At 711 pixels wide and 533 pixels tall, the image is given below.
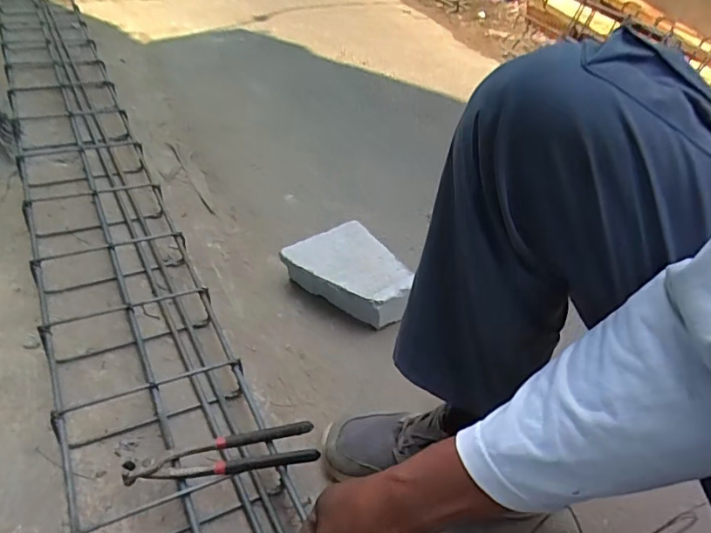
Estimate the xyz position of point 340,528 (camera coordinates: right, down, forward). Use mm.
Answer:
(-12, 202, 404)

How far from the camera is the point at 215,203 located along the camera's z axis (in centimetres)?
111.0

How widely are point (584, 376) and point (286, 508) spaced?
43.7 centimetres

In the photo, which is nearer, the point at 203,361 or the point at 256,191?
the point at 203,361

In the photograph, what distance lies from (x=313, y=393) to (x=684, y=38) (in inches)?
52.68

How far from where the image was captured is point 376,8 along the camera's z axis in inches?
84.55

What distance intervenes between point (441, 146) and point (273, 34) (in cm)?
76.3

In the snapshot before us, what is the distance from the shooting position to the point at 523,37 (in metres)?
1.856

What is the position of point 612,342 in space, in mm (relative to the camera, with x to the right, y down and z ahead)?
(172, 51, 355)

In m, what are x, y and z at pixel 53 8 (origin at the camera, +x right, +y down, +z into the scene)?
(-1.062, -0.908, 1.853)

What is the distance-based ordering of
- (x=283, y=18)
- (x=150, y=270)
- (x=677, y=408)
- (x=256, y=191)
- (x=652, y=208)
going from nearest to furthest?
(x=677, y=408) → (x=652, y=208) → (x=150, y=270) → (x=256, y=191) → (x=283, y=18)

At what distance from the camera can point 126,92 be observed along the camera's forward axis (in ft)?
4.864

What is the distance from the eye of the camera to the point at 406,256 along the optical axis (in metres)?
1.007

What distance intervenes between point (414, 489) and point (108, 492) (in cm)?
43.6

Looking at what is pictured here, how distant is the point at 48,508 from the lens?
617 millimetres

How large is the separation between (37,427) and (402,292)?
543 millimetres

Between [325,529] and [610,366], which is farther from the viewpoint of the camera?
[325,529]

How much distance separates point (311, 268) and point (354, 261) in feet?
0.248

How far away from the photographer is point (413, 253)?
39.55 inches

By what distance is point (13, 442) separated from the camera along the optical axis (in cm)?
66.7

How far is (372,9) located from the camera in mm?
2116

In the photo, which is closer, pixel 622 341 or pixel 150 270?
pixel 622 341

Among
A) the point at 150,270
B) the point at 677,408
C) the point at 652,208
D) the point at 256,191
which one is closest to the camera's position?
the point at 677,408
